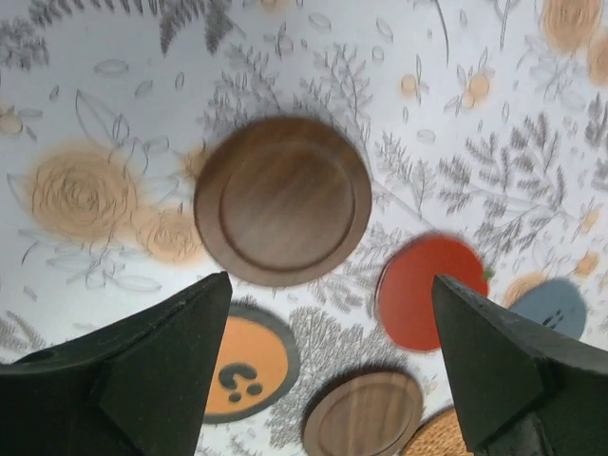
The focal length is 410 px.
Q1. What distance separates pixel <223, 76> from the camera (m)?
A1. 0.183 m

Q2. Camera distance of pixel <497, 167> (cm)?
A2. 23.5 cm

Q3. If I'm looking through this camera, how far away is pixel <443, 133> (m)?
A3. 0.218 m

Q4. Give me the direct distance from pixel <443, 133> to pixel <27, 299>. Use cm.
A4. 22.3 cm

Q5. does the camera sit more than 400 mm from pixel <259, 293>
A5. No

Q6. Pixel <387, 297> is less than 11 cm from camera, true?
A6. No

